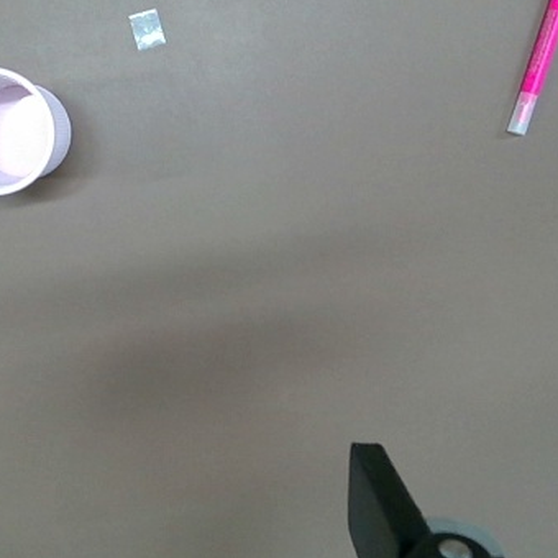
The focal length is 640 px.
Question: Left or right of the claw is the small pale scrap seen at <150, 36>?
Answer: Looks like left.

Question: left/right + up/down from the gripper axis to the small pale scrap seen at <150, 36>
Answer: Move the gripper 3.5cm to the left and 18.0cm up.

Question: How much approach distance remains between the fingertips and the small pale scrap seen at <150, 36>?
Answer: Something like 38.7cm.

